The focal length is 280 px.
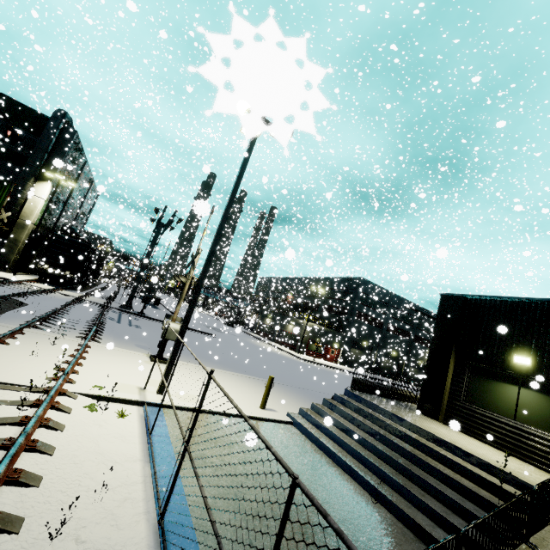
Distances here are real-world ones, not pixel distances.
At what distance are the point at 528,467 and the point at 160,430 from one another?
33.0 ft

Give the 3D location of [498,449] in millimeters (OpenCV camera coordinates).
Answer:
(7174, 5604, 8812)

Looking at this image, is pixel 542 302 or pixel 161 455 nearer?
pixel 161 455

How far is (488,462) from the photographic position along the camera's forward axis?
6.86 metres

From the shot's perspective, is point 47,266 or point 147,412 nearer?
point 147,412

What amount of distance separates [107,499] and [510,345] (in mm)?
11948

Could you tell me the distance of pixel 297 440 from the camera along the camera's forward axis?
8.39 m

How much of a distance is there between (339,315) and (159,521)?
4627 centimetres

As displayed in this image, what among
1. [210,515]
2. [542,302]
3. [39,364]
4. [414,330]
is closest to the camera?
[210,515]

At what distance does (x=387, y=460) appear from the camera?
7465 millimetres

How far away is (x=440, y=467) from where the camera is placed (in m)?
7.04

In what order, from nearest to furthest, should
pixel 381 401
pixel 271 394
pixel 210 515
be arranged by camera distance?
1. pixel 210 515
2. pixel 381 401
3. pixel 271 394

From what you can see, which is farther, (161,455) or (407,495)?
(407,495)

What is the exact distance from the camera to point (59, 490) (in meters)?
3.84

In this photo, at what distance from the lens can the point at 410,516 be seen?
568cm

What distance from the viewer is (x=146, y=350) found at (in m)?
14.2

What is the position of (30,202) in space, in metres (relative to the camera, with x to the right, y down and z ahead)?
(-22.62, -6.72, 25.44)

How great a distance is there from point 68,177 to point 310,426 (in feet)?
121

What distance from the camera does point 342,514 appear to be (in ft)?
17.8

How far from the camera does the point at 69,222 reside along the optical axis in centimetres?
3825

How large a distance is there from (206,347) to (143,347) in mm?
6906

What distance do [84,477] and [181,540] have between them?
185 cm

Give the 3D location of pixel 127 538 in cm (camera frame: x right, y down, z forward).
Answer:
(-188, 336, 351)
